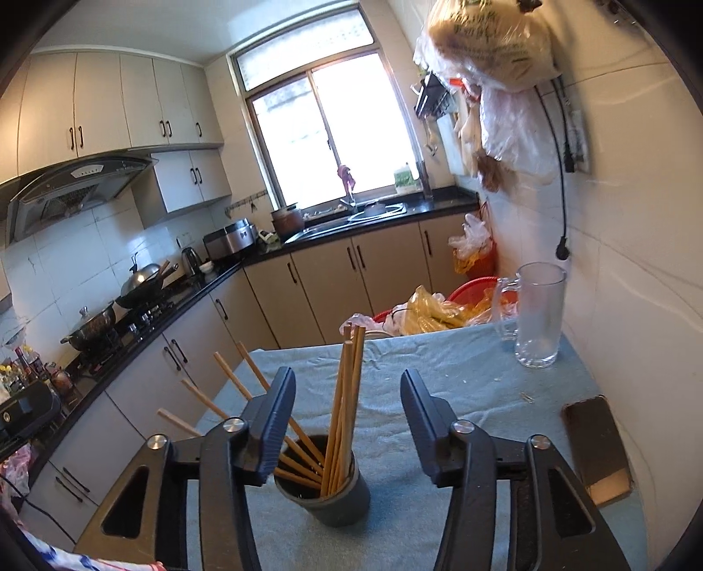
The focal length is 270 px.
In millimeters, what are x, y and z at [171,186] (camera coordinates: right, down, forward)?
(-1094, -729, 1304)

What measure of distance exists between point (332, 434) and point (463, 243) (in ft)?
3.557

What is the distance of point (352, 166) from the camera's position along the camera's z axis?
5.800 feet

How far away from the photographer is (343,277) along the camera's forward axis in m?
1.508

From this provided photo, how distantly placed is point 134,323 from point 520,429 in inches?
54.41

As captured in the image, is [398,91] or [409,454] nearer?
[409,454]

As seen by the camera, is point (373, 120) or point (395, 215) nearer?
point (395, 215)

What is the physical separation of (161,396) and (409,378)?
117.2 cm

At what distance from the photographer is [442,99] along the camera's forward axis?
1016 millimetres

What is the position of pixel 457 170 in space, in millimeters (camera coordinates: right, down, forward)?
(620, -747, 1289)

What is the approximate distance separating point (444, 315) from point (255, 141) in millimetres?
1891

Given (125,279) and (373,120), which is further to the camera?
(373,120)

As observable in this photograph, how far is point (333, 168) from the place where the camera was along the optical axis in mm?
1814

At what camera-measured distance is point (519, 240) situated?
2.526 ft

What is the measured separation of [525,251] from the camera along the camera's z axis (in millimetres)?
733

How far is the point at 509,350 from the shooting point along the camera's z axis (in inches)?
15.77

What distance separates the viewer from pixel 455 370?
0.408 meters
